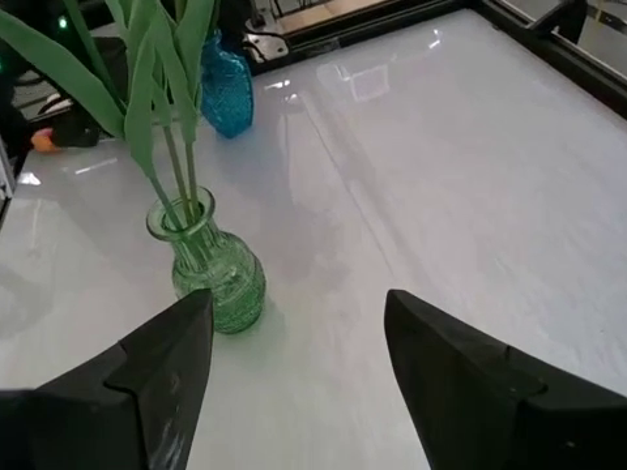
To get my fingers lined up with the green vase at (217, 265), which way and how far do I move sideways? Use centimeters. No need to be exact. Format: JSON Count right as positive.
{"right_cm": -5}
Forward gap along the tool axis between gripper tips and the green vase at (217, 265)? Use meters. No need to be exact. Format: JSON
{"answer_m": 0.20}
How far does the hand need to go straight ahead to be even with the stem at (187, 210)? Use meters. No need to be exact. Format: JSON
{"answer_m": 0.19}
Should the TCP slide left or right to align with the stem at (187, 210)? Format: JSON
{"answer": "left"}
